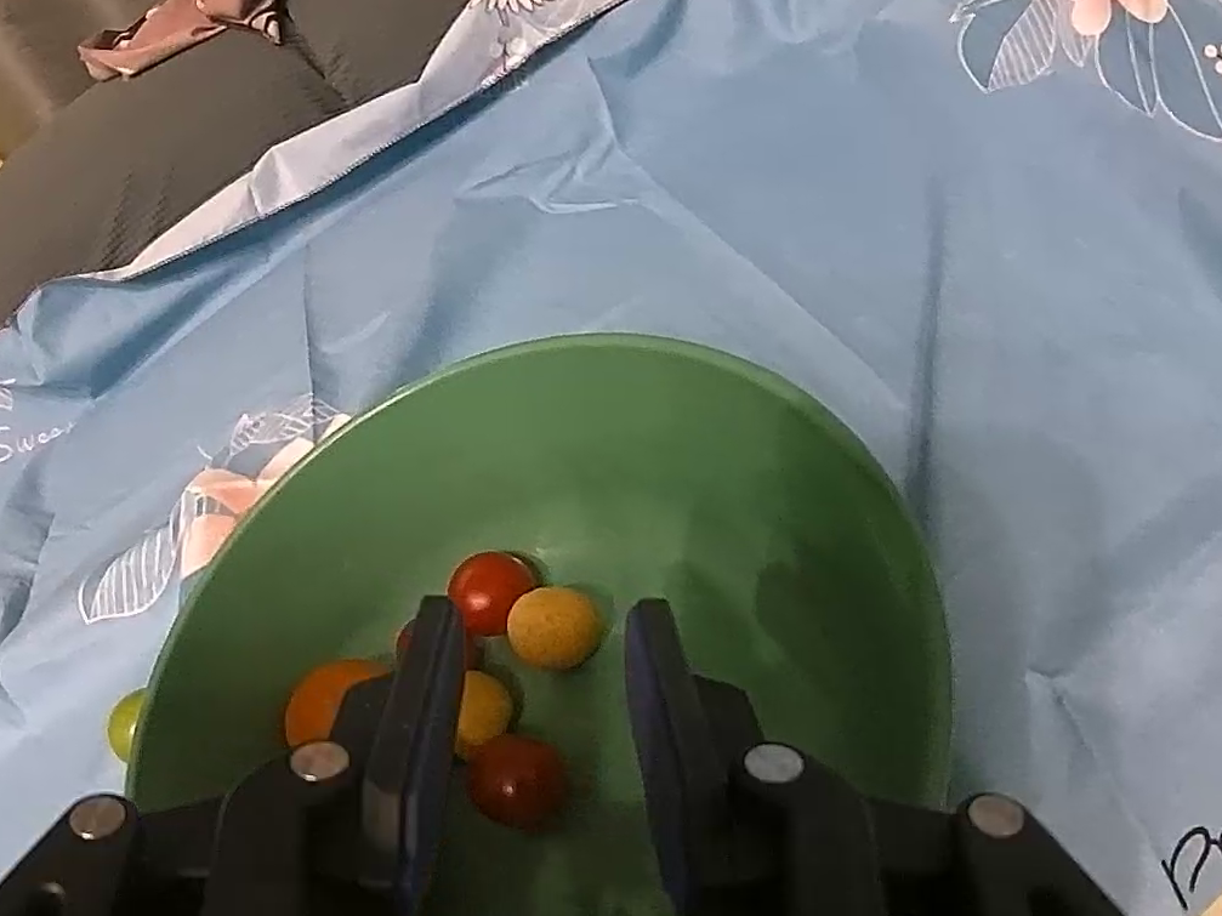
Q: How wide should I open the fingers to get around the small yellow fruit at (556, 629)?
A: Roughly 0.029 m.
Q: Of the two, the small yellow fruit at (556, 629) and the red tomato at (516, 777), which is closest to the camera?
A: The red tomato.
